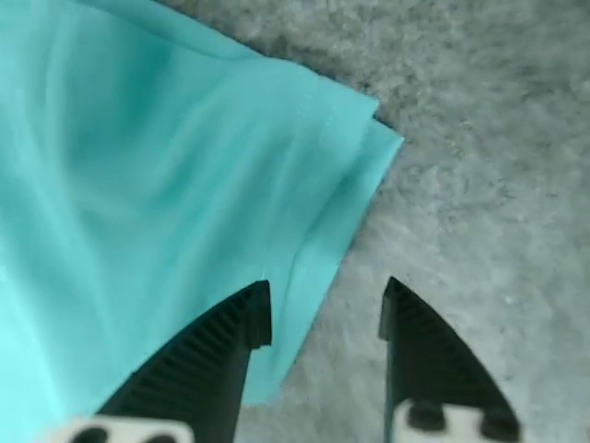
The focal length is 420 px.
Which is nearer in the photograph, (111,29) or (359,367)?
(111,29)

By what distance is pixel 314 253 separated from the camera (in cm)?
14.3

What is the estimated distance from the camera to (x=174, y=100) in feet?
0.429

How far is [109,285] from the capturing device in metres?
0.150

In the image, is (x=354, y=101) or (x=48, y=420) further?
(x=48, y=420)

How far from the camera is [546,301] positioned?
0.482 feet

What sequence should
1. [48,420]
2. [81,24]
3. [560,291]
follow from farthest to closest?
[48,420], [560,291], [81,24]

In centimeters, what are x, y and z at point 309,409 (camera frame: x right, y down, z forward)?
(0.6, 7.3, 16.4)

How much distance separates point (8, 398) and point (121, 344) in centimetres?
5.7

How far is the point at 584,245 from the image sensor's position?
140mm

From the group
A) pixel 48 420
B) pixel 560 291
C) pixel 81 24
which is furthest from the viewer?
pixel 48 420

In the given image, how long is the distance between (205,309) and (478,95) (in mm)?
116

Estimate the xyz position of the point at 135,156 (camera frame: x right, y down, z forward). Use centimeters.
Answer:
(-5.1, -2.2, 13.6)

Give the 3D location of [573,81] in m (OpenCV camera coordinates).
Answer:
(0.084, -0.042, 0.124)

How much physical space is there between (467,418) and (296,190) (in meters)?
0.083

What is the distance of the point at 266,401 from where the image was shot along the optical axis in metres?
0.163

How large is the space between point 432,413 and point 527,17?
111 mm

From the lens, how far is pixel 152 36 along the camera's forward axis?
12.5cm

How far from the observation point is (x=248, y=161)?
134 millimetres

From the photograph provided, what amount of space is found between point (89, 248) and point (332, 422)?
113mm

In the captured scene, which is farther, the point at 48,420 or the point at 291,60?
the point at 48,420

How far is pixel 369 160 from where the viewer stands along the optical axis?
0.132 metres

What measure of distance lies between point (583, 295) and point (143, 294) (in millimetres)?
156
